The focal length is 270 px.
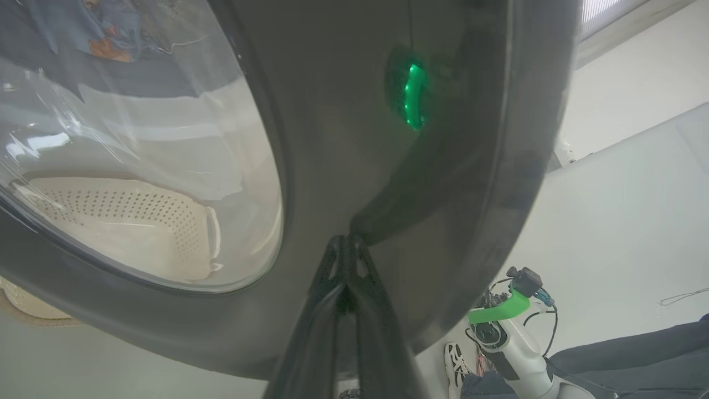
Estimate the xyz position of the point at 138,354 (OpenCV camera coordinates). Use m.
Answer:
(-0.411, 0.262, 0.483)

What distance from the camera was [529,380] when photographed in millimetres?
439

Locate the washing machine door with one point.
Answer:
(333, 138)

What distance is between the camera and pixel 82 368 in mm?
419

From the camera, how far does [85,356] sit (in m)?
0.428

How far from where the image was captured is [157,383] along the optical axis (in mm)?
481

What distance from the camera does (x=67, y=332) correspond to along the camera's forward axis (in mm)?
429

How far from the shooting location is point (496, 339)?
0.431 m

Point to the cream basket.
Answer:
(138,221)

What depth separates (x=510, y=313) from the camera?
1.342ft

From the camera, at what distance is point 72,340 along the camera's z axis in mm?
428
